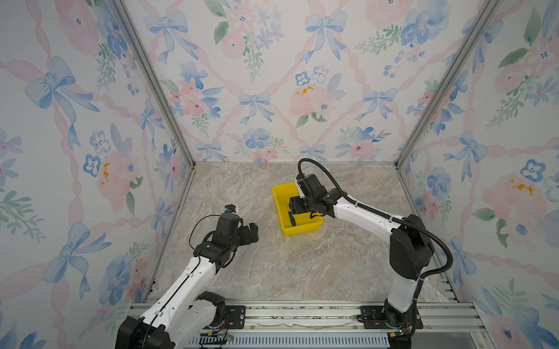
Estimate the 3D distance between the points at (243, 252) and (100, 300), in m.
0.463
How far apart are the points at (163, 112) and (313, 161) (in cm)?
73.6
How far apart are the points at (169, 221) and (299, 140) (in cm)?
76.5
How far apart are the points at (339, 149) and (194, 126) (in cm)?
76.6
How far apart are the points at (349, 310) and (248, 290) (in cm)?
37.5
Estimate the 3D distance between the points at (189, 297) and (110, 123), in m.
0.580
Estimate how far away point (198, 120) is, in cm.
105.5
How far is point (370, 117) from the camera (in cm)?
103.8
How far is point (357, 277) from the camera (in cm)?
84.5
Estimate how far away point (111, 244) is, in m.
0.673
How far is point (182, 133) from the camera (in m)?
1.105
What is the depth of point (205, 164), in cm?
123.0
